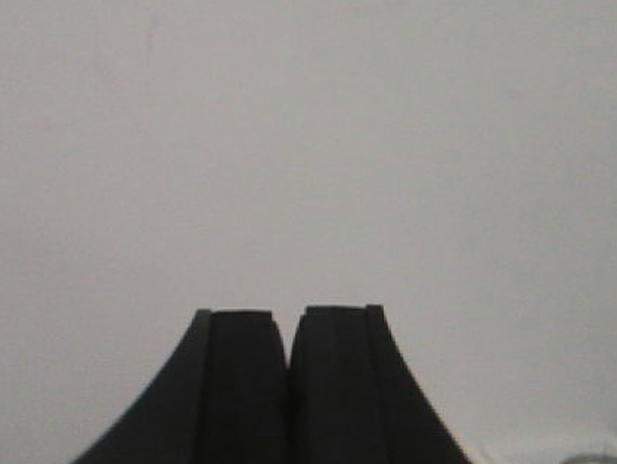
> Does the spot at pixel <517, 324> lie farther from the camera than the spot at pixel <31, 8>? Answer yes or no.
Yes
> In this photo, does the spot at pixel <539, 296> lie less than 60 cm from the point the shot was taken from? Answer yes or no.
No
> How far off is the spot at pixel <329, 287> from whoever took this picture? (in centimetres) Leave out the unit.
79.1
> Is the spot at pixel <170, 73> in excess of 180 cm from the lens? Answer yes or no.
No
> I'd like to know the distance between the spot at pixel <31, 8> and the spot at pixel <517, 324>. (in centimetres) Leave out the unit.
62.1
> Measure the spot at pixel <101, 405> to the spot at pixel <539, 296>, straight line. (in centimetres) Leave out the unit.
49.4
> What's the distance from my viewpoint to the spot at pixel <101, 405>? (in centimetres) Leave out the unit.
75.2
